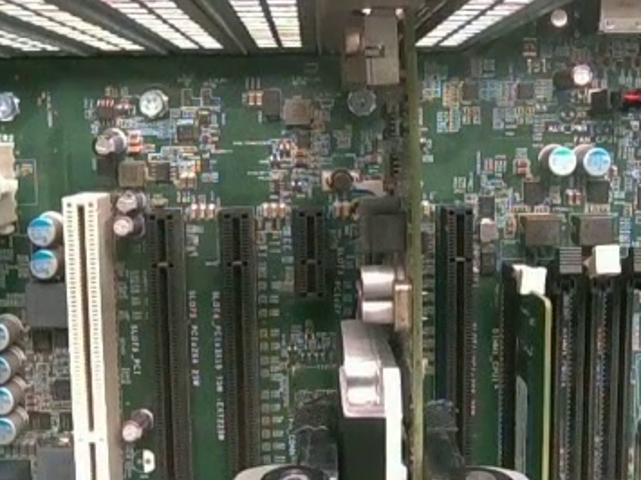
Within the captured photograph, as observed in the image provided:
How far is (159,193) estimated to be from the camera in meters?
0.203

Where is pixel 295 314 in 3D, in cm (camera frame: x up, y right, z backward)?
(-2.1, -0.7, -20.9)

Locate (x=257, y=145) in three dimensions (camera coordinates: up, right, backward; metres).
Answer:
(0.027, -0.018, -0.201)

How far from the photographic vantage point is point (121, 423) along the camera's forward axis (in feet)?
0.694

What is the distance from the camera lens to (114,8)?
122mm

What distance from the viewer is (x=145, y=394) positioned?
0.211 m

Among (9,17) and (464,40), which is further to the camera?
(464,40)

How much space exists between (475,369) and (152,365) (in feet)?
0.309

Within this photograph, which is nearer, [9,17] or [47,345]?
[9,17]

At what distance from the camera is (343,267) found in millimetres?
206

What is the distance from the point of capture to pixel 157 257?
0.655ft

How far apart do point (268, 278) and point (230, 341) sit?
0.83 inches

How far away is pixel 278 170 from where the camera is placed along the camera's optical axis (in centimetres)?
20.2

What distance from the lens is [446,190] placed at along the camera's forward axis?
0.667ft

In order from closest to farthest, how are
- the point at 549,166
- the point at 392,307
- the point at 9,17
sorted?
the point at 9,17
the point at 392,307
the point at 549,166

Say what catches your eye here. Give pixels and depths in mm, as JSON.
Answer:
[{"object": "gpu", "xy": [372, 383], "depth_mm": 144}, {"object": "motherboard", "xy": [248, 138], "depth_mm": 201}]

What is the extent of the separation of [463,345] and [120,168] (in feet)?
0.361

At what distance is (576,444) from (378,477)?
0.098 metres
